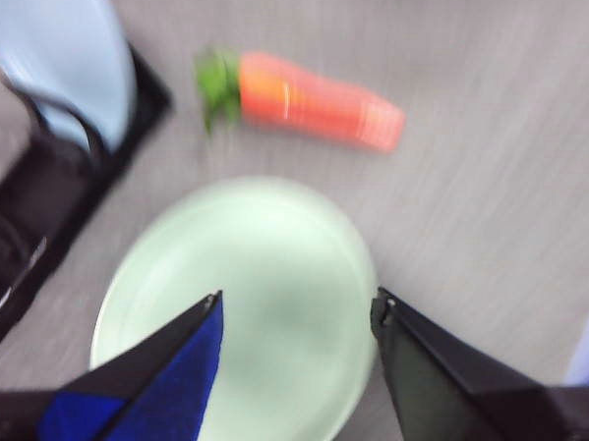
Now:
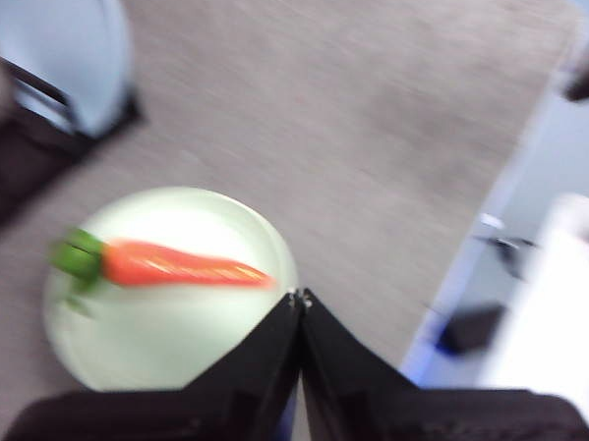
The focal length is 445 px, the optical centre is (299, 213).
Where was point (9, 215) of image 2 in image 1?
[54, 257]
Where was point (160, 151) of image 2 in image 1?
[197, 143]
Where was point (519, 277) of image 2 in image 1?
out of view
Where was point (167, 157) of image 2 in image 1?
[205, 149]
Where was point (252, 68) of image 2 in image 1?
[285, 2]
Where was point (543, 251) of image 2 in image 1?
out of view
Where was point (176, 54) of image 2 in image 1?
[194, 13]
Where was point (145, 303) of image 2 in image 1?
hidden
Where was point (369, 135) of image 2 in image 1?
[458, 50]
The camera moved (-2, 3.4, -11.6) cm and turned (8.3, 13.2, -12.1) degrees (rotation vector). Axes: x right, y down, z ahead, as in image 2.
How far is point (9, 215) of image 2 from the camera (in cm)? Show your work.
Match in image 1: (54, 257)
Lens distortion: small
Corrected for the turn = (54, 257) rotated by (-8.3, -13.2, 12.1) degrees = (-121, 261)
Disparity in x = -121 - 9 = -130 px
Pixels from centre = -121 - 299 = -420 px
Depth = (focal length * move right - pixels from centre * move ahead) / disparity = (445 * (-2) - (-420) * (-11.6)) / (-130) = (-890 - 4872) / (-130) = -5762 / (-130) = 44.3 cm
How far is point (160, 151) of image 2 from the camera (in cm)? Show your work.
Match in image 1: (197, 143)
Lens distortion: small
Corrected for the turn = (197, 143) rotated by (-8.3, -13.2, 12.1) degrees = (96, 173)
Disparity in x = 96 - 160 = -64 px
Pixels from centre = 96 - 299 = -203 px
Depth = (focal length * move right - pixels from centre * move ahead) / disparity = (445 * (-2) - (-203) * (-11.6)) / (-64) = (-890 - 2354.8) / (-64) = -3244.8 / (-64) = 50.7 cm
